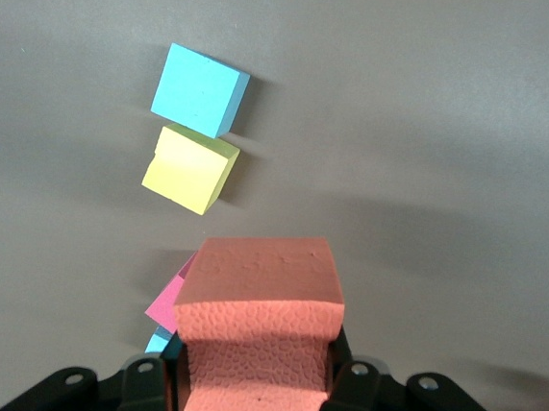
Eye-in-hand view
Measured from the camera, the surface at (x=524, y=358) is 429 mm away.
Looking through the camera, the surface at (x=411, y=11) is about 330 mm away.
The distance between the lens and the surface at (x=263, y=130) is 374 mm.
